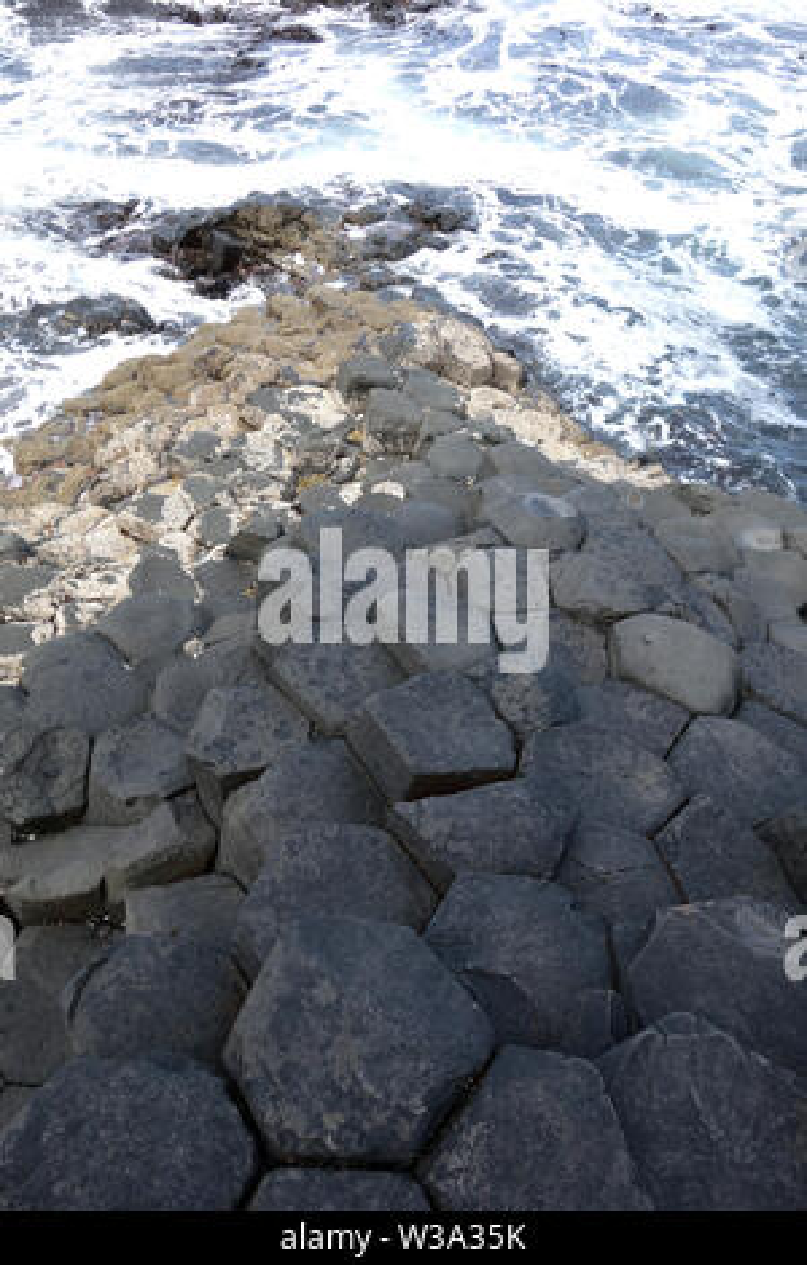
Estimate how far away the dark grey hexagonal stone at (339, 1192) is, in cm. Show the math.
Opposite edges: (255, 1189), (422, 1189)
True size ≈ 34.5 cm
Size in the image = 422 - 255 = 167 px
Focal length ≈ 990 px
Distance from the camera = focal length * true size / size in the image = 990 * 34.5 / 167 = 204.5 cm
